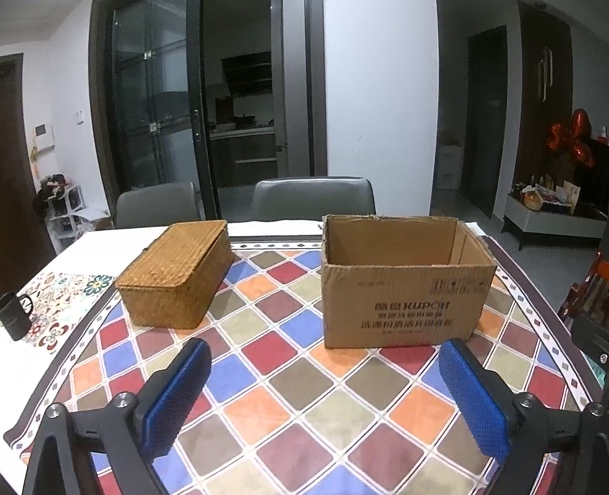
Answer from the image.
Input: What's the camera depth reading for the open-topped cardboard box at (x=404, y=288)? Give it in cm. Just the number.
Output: 33.6
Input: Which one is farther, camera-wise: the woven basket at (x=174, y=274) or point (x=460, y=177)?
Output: point (x=460, y=177)
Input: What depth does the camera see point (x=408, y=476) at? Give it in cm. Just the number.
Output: 22.1
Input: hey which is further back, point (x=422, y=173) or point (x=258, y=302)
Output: point (x=422, y=173)
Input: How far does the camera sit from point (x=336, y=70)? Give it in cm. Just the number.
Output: 124.4
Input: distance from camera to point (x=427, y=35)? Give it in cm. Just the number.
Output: 107.7
